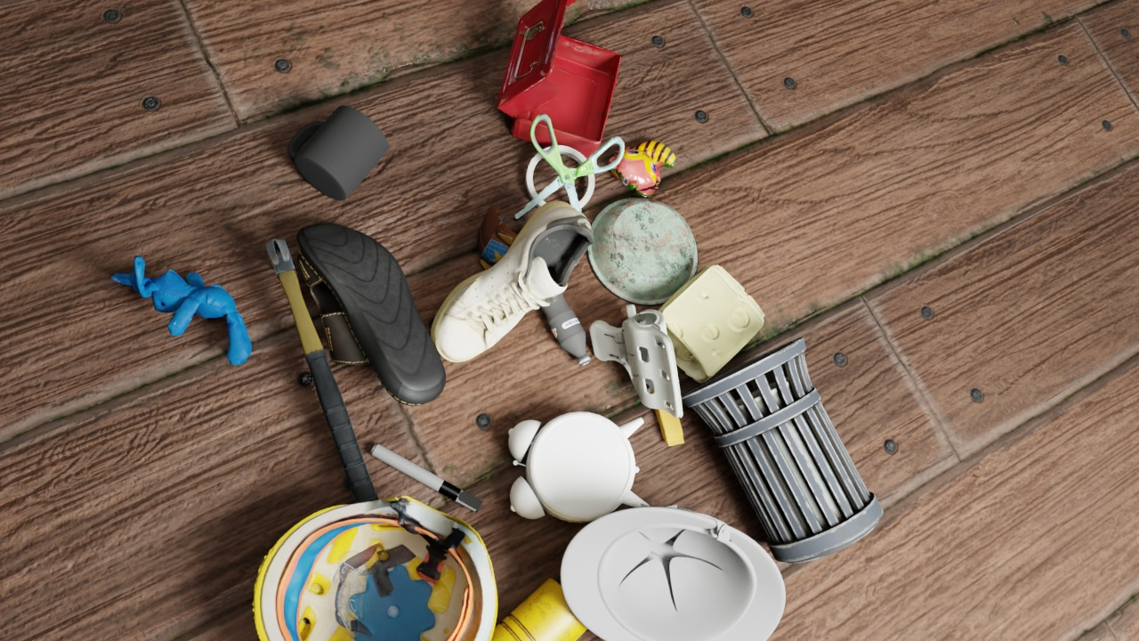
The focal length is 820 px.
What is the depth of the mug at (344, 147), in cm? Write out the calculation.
Opposite edges: (368, 117), (308, 183)
Actual size ≈ 11.0 cm
Size in pixels = √((368 − 308)² + (183 − 117)²) = 89 px
Distance = focal length × actual size / size in pixels = 820 × 11.0 / 89 = 101.3 cm
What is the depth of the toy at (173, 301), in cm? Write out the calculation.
Opposite edges: (112, 274), (251, 351)
Actual size ≈ 17.6 cm
Size in pixels = √((251 − 112)² + (351 − 274)²) = 159 px
Distance = focal length × actual size / size in pixels = 820 × 17.6 / 159 = 90.8 cm
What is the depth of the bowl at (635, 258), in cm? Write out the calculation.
Opposite edges: (587, 251), (697, 251)
Actual size ≈ 14.6 cm
Size in pixels = 697 − 587 = 110 px
Distance = focal length × actual size / size in pixels = 820 × 14.6 / 110 = 108.8 cm
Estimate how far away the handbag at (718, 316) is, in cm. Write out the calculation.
Opposite edges: (749, 294), (677, 366)
Actual size ≈ 13.0 cm
Size in pixels = √((749 − 677)² + (366 − 294)²) = 102 px
Distance = focal length × actual size / size in pixels = 820 × 13.0 / 102 = 104.5 cm
